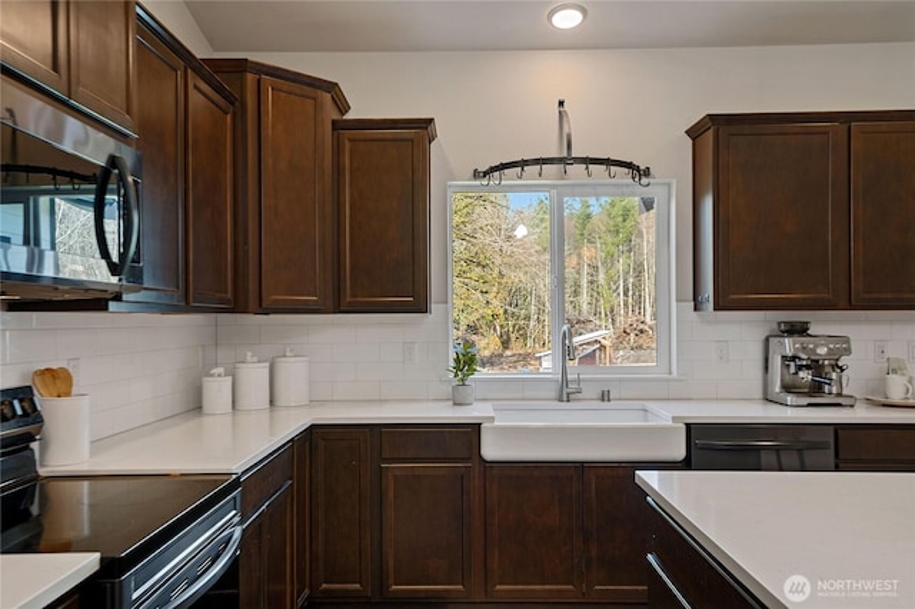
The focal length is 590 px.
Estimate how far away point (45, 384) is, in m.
1.844
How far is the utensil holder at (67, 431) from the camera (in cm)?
180.8
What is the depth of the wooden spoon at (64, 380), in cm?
189.6
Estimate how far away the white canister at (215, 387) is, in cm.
272.3
